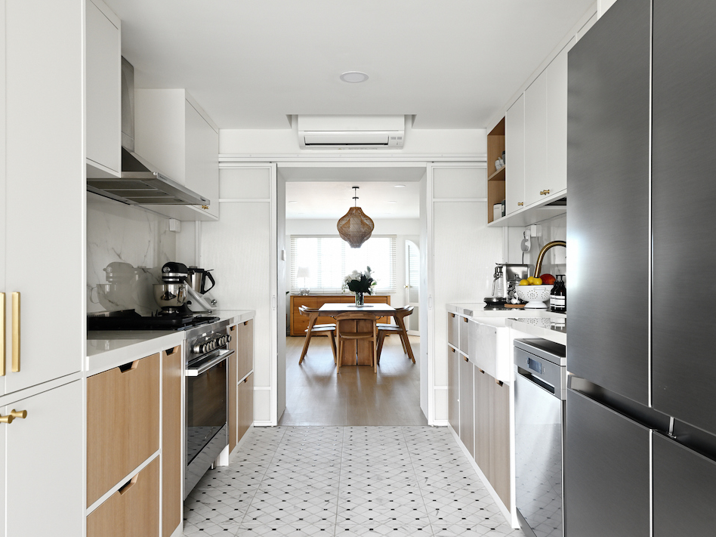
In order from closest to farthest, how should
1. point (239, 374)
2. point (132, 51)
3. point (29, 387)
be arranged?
point (29, 387), point (132, 51), point (239, 374)

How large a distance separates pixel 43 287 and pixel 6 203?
0.24 metres

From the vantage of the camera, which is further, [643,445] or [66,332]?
[66,332]

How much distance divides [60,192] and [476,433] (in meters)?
2.47

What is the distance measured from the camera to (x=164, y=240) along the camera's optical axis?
3714mm

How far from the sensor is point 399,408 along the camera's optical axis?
4.49 metres

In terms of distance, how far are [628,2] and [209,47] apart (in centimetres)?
200

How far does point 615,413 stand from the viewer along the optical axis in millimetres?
1284

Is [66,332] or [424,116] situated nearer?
[66,332]

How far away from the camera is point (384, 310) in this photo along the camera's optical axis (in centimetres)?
655

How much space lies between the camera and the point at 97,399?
155 centimetres

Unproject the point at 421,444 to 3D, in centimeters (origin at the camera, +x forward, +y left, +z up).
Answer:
(354, -45, -124)

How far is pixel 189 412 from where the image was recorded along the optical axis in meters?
2.45

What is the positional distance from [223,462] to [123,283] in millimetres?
1241

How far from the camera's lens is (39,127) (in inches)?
51.0

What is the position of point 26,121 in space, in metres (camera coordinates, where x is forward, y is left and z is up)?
(1.23, 0.80, 0.36)

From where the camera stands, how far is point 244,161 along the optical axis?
159 inches

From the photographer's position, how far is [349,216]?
291 inches

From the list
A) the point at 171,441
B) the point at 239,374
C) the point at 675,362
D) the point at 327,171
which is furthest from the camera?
the point at 327,171

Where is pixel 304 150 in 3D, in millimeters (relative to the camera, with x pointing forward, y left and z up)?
(4016, 420, 930)

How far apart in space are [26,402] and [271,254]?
112 inches

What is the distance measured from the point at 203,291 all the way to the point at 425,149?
207 centimetres

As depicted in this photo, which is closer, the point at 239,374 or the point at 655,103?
the point at 655,103
